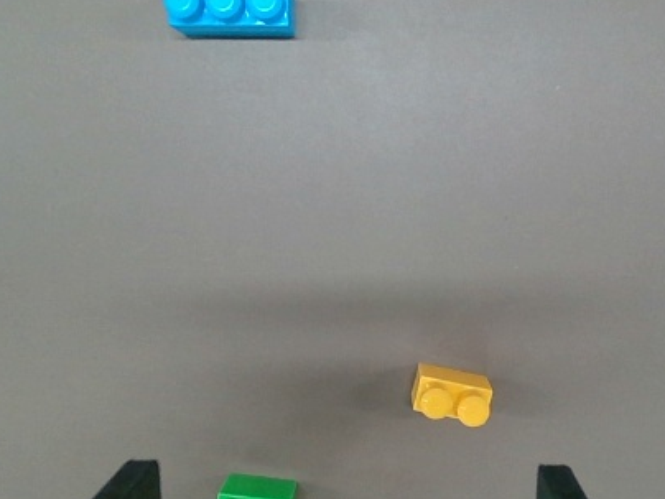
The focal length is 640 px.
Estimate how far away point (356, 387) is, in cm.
56.7
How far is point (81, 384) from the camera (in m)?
0.56
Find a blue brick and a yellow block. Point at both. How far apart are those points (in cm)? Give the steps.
Blue brick: at (227, 10), depth ≈ 48.0 cm
Yellow block: at (443, 392), depth ≈ 52.4 cm
Gap in the image plane ≈ 34.2 cm
Depth gap = 52.4 − 48.0 = 4.4 cm
Straight-line distance = √(gap in the image plane² + depth gap²) = √(34.2² + 4.4²) = 34.5 cm
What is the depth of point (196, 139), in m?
0.54
